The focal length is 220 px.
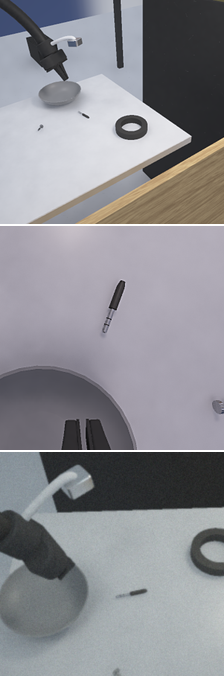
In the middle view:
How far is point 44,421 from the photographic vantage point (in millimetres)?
237

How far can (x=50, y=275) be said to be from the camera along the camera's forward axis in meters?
0.241

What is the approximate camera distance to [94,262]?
0.257 m

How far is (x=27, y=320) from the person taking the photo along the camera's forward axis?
234 mm

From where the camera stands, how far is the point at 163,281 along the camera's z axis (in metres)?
0.282
